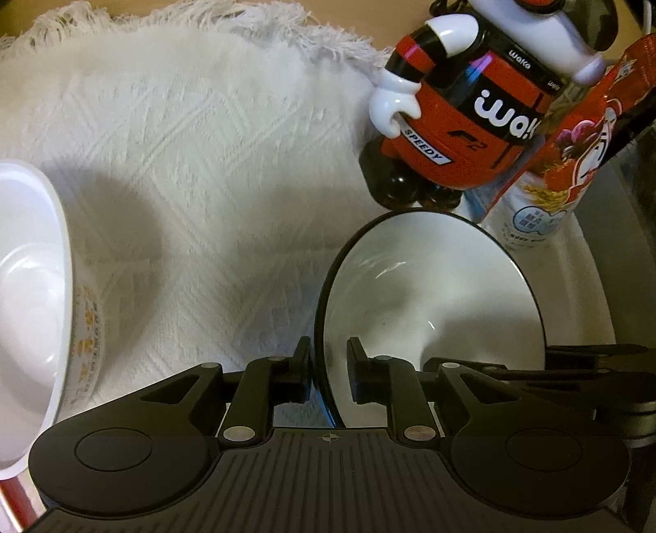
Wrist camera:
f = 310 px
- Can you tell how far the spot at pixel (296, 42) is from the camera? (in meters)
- From the lens, the spot at pixel (296, 42) is about 0.181 m away.
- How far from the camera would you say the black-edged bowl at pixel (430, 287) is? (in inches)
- The z-distance from the camera to the black-edged bowl at pixel (430, 287) is 7.1 in.
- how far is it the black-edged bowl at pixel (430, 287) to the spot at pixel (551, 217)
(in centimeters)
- Going straight from the black-edged bowl at pixel (430, 287) to the spot at pixel (551, 217) covers 13.1 cm.
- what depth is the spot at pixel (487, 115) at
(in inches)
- Seen from the camera, the spot at pixel (487, 115) lies at a depth of 5.4 in.
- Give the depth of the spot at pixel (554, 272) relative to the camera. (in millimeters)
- From where the picture was taken, the spot at pixel (554, 272) is about 277 mm away.
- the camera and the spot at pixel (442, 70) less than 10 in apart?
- yes
